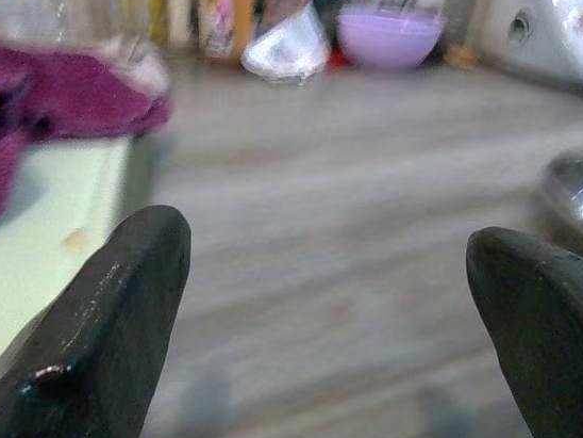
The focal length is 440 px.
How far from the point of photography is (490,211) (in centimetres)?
28.2

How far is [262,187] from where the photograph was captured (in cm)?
29.0

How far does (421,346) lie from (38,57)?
30.0 centimetres

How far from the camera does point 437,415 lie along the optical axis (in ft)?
0.520

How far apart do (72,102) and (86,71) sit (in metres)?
0.036

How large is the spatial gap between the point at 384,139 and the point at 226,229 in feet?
0.629

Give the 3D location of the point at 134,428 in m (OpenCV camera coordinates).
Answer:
(-0.027, 0.036, 0.074)

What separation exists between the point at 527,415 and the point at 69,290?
0.082 meters

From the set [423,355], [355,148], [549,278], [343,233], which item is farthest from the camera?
[355,148]

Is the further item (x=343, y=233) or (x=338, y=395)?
(x=343, y=233)

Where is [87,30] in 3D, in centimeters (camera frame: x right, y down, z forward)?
(-23.6, -21.8, 49.6)

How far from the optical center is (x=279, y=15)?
55.0cm

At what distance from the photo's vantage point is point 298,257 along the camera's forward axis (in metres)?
0.230

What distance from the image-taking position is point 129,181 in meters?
0.241

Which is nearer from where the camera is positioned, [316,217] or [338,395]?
[338,395]

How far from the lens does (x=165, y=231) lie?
88 millimetres

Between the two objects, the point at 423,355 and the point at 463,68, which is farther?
the point at 463,68

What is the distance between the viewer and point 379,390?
6.51 inches

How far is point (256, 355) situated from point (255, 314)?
0.022 metres

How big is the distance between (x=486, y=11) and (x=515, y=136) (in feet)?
1.329

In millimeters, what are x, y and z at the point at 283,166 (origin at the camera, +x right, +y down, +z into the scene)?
(-6, -38, 316)

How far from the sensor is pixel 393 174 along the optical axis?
1.045ft

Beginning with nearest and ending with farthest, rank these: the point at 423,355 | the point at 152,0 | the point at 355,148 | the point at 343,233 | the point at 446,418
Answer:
the point at 446,418 < the point at 423,355 < the point at 343,233 < the point at 355,148 < the point at 152,0
